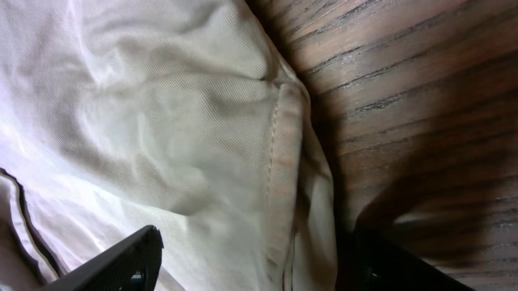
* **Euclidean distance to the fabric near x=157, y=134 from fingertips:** 0.07 meters
